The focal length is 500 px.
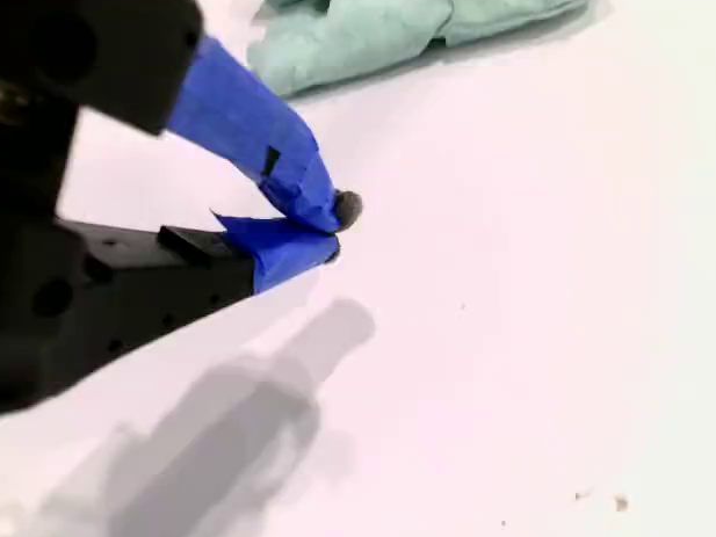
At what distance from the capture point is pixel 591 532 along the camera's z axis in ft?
0.340

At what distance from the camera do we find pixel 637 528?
0.335 ft

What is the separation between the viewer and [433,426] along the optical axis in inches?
5.02

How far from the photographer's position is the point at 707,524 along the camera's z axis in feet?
0.322
